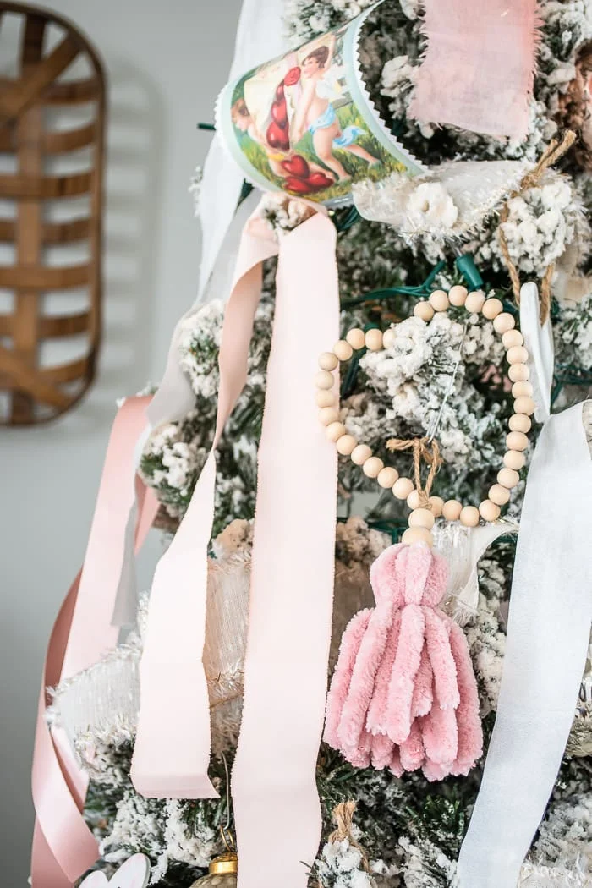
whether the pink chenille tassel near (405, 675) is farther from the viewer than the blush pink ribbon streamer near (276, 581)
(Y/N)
N
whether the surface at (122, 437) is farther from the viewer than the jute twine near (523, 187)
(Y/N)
Y
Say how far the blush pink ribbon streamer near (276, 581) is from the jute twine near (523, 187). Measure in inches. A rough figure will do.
Best guess: 9 in.
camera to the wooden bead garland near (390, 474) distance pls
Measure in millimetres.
Around 619 mm.
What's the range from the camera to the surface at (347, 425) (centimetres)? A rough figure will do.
The depth is 65 cm.
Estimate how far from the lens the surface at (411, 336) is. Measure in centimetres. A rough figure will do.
I'd estimate 61 cm.
